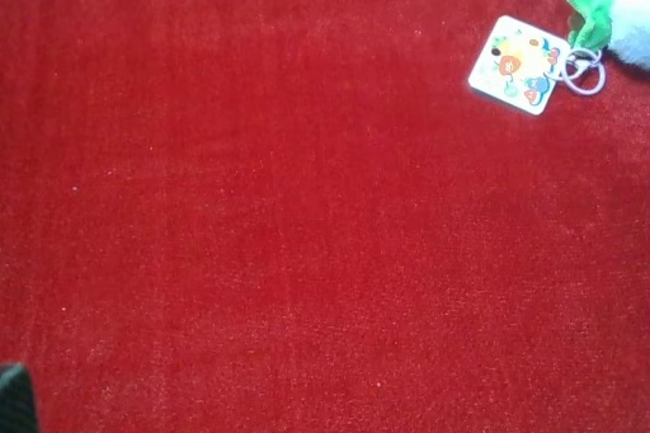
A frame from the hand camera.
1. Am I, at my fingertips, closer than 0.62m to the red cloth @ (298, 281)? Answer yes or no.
yes
